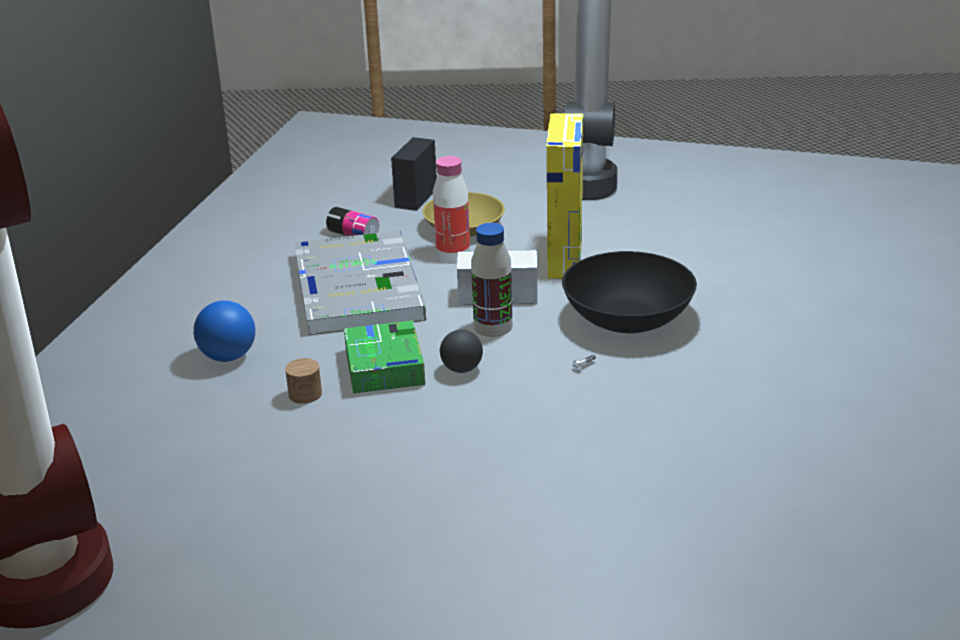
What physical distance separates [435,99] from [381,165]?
8.467ft

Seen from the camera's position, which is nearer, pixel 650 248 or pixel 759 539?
pixel 759 539

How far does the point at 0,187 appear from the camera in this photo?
91.0 centimetres

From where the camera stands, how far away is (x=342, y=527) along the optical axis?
120.2cm

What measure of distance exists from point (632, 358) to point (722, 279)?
21.0 centimetres

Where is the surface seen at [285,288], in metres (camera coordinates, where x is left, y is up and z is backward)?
(0.233, 0.038, -1.592)

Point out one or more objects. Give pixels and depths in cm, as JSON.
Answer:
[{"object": "box", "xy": [414, 173], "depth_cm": 173.6}, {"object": "ball", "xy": [461, 351], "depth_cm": 139.0}]

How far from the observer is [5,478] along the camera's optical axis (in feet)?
3.44

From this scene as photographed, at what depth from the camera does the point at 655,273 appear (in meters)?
1.54

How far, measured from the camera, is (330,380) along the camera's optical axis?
1.41m

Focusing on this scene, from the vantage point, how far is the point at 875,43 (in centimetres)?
443.8

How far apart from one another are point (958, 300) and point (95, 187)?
111.9 centimetres

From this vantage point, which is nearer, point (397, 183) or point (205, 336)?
point (205, 336)

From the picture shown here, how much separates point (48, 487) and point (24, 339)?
135 mm

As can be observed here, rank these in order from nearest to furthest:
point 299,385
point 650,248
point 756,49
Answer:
point 299,385, point 650,248, point 756,49

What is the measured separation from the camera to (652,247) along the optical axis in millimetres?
1653

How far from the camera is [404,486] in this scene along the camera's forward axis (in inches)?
49.27

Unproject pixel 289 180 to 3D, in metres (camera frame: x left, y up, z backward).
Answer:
(0.267, 0.196, -1.862)
